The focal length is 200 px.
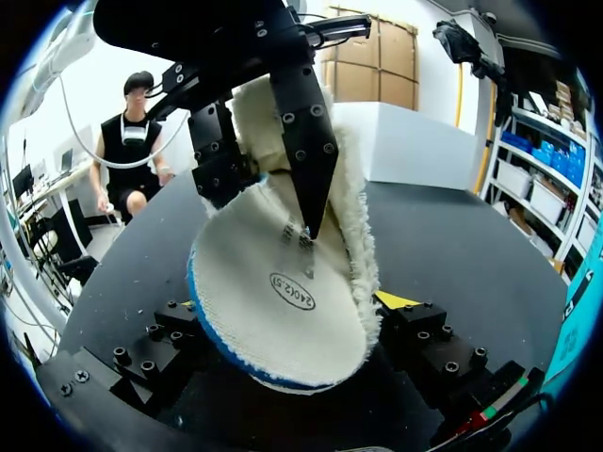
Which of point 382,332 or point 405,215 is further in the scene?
point 405,215

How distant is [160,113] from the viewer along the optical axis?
0.292ft

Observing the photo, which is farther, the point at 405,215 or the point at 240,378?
the point at 405,215

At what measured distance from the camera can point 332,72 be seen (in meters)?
1.08

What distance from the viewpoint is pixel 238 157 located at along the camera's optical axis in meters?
0.10

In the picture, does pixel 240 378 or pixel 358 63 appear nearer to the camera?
pixel 240 378

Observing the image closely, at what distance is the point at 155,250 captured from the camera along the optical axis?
15.5 centimetres

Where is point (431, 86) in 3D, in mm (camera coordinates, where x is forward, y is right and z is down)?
(1054, 1027, -1099)

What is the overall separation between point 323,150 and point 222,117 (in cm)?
6.0

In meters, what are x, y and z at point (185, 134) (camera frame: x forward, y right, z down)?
(1.269, -0.925, -0.710)

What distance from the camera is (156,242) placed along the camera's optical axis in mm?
165

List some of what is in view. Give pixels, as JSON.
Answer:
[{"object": "insole", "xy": [284, 301]}]

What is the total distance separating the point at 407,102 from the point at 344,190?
1686mm

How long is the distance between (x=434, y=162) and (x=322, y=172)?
0.37 metres

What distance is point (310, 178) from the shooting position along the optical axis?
0.285 ft

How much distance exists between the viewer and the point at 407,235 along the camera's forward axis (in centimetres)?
19.8

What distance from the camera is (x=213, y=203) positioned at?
0.10 m

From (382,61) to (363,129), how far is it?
1354mm
